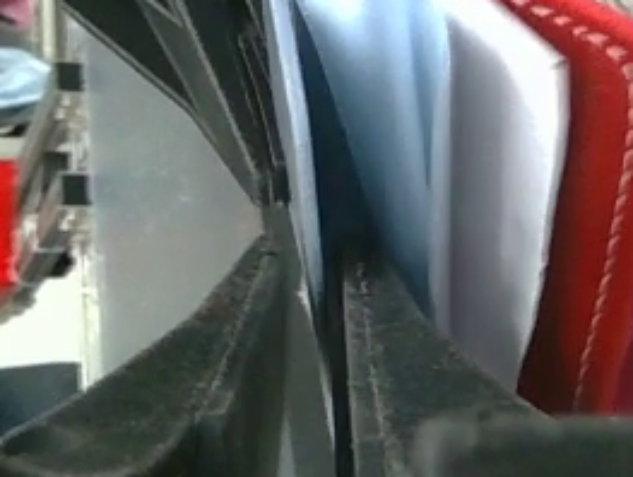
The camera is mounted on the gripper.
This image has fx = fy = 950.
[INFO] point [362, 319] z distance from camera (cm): 10.8
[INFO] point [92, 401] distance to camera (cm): 8.9
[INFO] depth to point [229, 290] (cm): 12.0
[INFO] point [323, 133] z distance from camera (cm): 13.5
